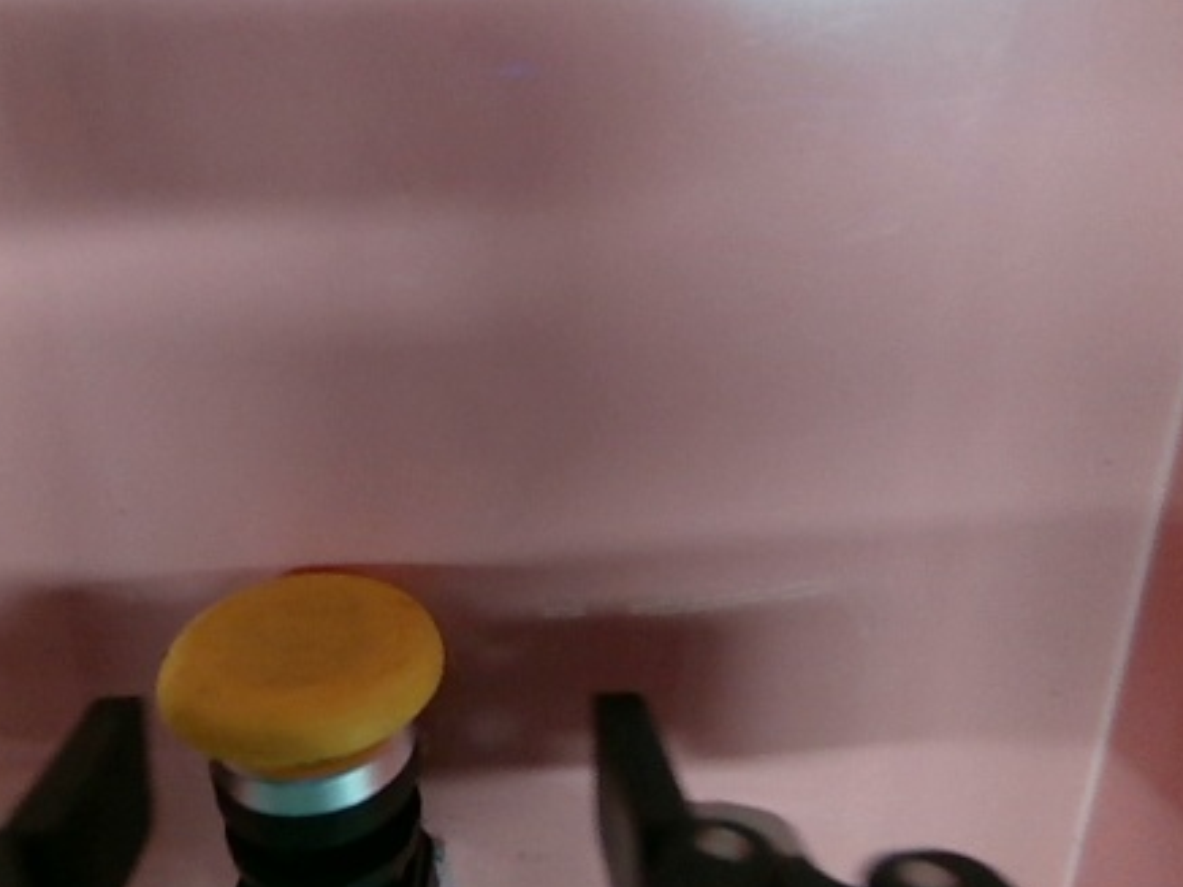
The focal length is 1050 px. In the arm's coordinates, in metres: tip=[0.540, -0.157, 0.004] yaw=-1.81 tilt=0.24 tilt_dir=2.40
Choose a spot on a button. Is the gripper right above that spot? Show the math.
Button: at (305, 755)
Spot straight below the gripper: (371, 747)
Gap right in the image ≈ -0.004 m
Gap up in the image ≈ 0.017 m
Image right, in the arm's axes = (cos(yaw), sin(yaw)) = (cos(-1.81), sin(-1.81)) = (-0.237, -0.972)
Image up, in the arm's axes = (-sin(yaw), cos(yaw)) = (0.972, -0.237)
Move = gap right × image right + gap up × image up = -0.004 × (-0.237, -0.972) + 0.017 × (0.972, -0.237) = (0.017, 0.000) m
Goal = tip + move = (0.540, -0.157) + (0.017, 0.000) = (0.557, -0.157) m
Length of the move = √(0.017² + 0.000²) = 0.017 m
Lined up (within 0.02 m)? 0.017 < 0.02, so yes
